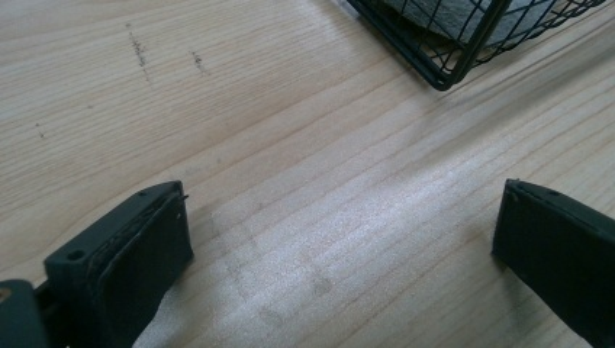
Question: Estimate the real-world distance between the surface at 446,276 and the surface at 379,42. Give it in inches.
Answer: 4 inches

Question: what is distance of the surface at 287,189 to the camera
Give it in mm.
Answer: 107 millimetres

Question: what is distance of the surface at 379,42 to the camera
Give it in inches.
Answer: 5 inches

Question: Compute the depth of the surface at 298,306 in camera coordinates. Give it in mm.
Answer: 91 millimetres

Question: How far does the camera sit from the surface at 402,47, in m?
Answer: 0.13 metres

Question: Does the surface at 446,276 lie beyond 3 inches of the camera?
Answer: yes

